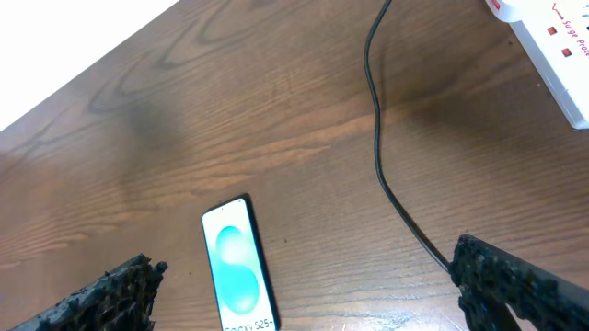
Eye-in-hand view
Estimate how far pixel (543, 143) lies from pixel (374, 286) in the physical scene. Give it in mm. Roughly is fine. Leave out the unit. 193
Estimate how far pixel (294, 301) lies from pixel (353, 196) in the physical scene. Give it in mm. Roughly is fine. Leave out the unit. 130
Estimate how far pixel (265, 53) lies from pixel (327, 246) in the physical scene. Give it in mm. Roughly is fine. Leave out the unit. 262
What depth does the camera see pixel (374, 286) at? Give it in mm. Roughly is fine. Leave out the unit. 287
